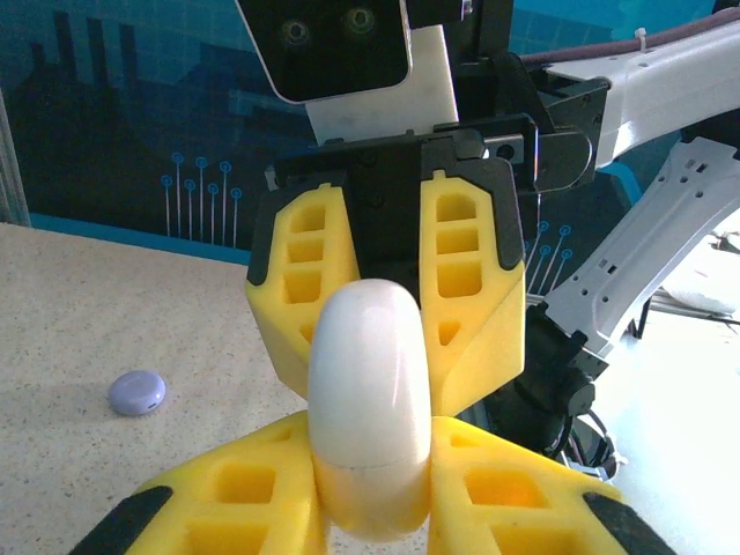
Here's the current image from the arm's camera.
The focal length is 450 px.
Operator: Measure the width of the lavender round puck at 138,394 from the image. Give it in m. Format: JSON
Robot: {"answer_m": 0.051}
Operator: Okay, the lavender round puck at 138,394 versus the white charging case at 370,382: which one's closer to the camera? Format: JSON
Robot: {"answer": "white charging case"}
